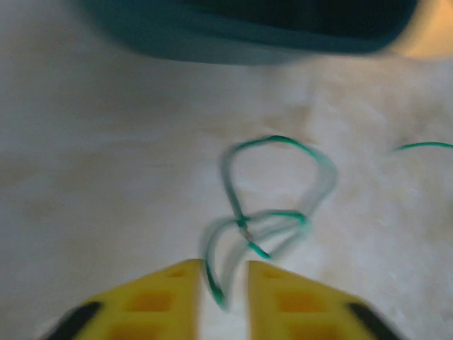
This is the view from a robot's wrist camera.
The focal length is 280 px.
How far into the scene is the teal bin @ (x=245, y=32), counting from the camera?
About 0.082 m
Please tell me how far I should go up or down in the end effector's frame to center on the teal bin.
Up 0.073 m
Find the left/right offset of the teal bin relative to the tips of the gripper.
Right 0.006 m
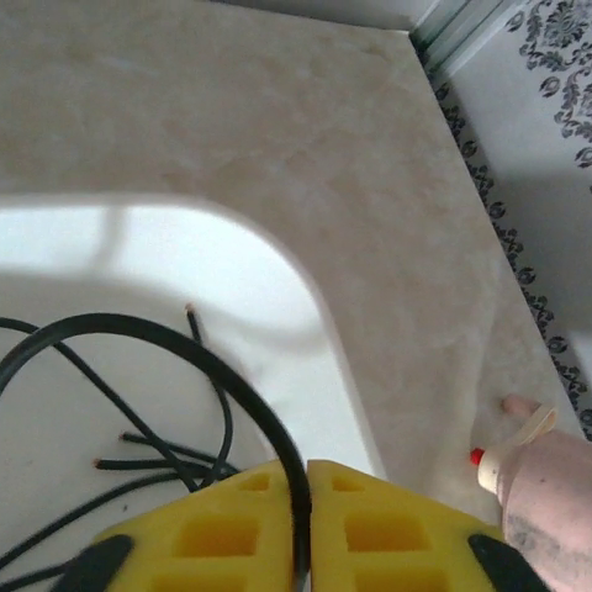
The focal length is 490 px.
How far into the scene is the white plastic tray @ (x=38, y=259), counting from the camera?
About 0.174 m
Please tell me how far I should go up or down in the end effector's frame to center on the white plastic tray.
Up 0.010 m
Find the left/right offset of the white plastic tray relative to the tips of the gripper.
Left 0.094 m
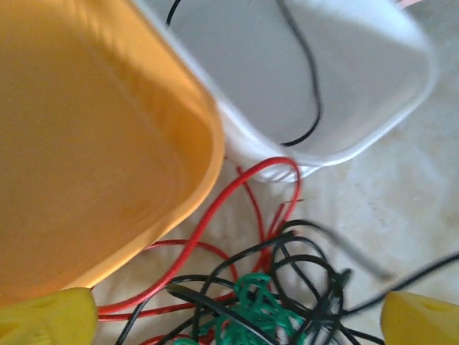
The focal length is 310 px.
How far into the scene is the orange tray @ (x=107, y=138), counting from the camera?
About 0.203 m
Please tell me how far I should go up or down in the end effector's frame to center on the orange tray.
Up 0.015 m
Find the left/right offset of the orange tray relative to the tips of the gripper.
Left 0.086 m
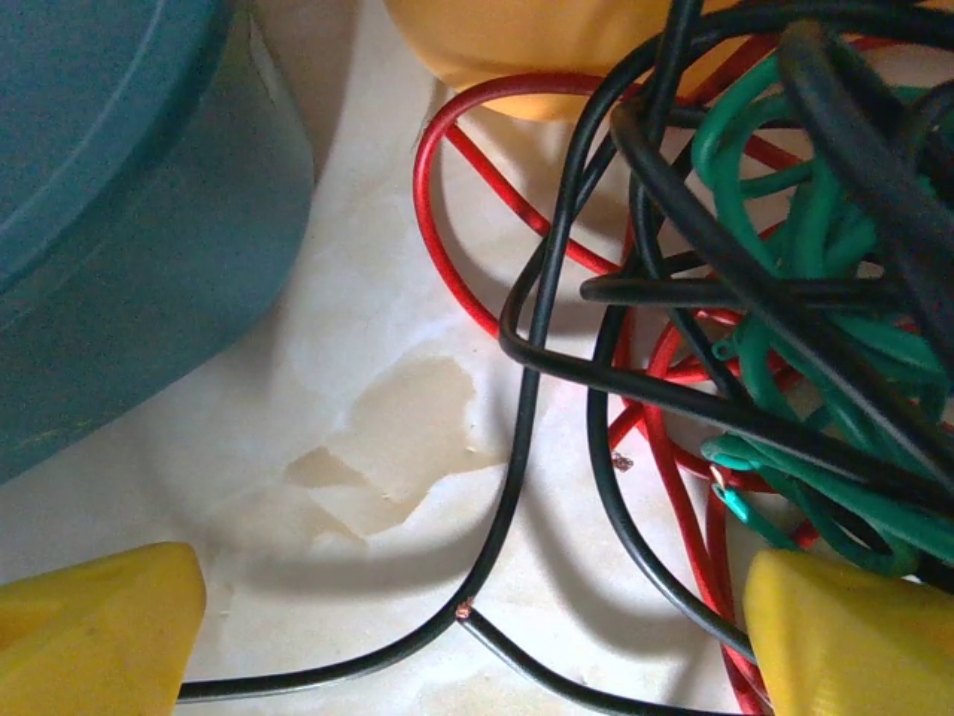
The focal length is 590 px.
How far into the scene is the teal bin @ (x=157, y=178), counting from the camera?
About 0.059 m
Please tell me how far I should go up or down in the end effector's frame to center on the teal bin.
Up 0.063 m
Find the left/right offset of the teal bin relative to the tips of the gripper.
Left 0.032 m
